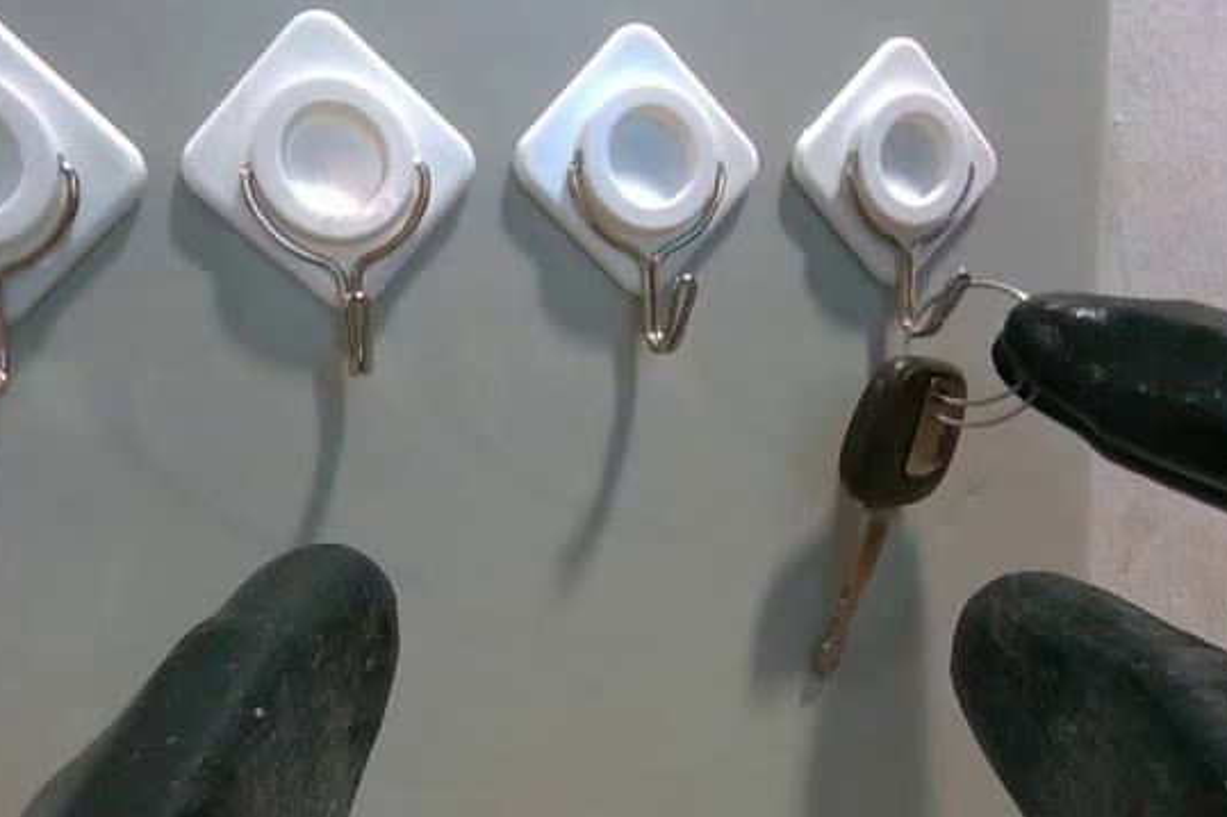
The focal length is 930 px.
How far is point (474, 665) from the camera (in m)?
0.19
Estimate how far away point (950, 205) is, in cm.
20.7
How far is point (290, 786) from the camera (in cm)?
7.2
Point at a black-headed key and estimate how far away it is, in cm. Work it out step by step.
Location: (900, 444)
Edges: (822, 676), (928, 359)
Span in the image = sqrt((928 - 822)^2 + (676 - 359)^2) = 334 px
Physical span ≈ 7.7 cm
Depth = focal length * physical span / span in the image = 930 * 7.7 / 334 = 21.4 cm
